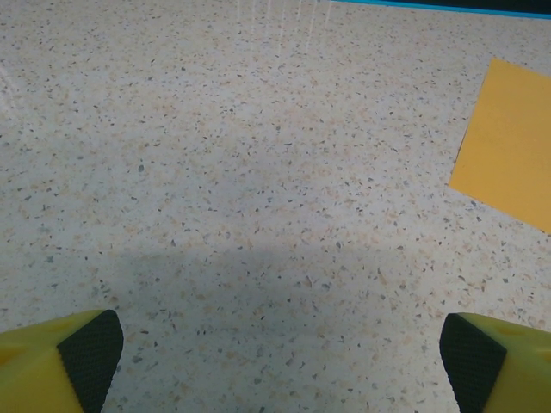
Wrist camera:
distance from camera to the spot at pixel (440, 278)? Round it. Reply in plain English.
Answer: That's 18 cm.
How far does the spot at pixel (541, 213) lie from the point of view of this shot? Round it. Reply in plain English.
Answer: 22 cm, roughly.
Check whether the distance from the camera to the spot at pixel (399, 302) is below 31 cm. Answer yes or no.
Answer: yes
What is the distance between the spot at pixel (399, 302) and the spot at pixel (440, 278), measured point to point? Round it. Reply in plain English.
Answer: The distance is about 3 cm.
What's the camera's distance to the spot at pixel (484, 202)? Round it. Reply in plain English.
Answer: Depth: 22 cm.
